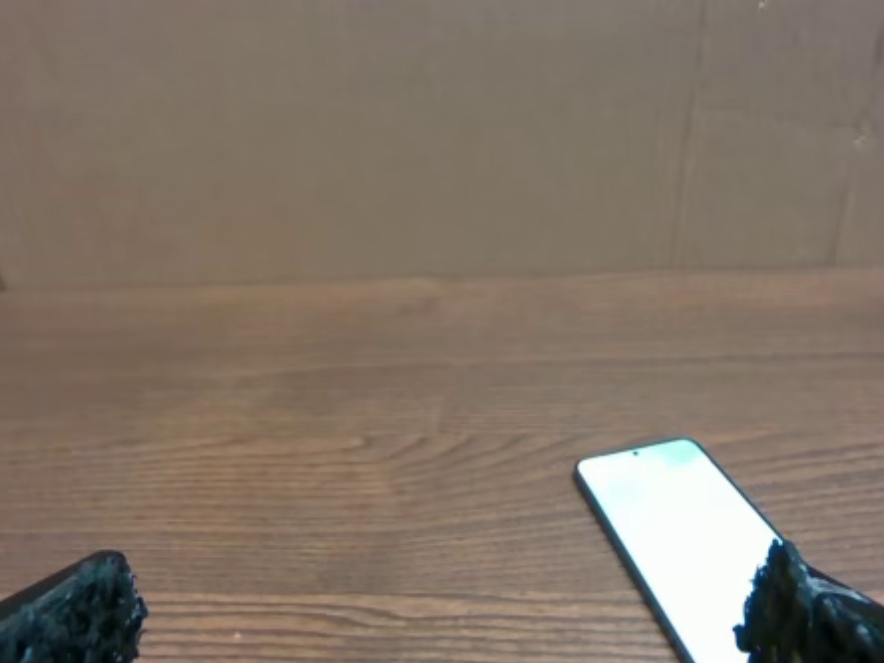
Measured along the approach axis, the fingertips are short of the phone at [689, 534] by seventeen centimetres.
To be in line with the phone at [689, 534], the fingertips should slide eleven centimetres right.
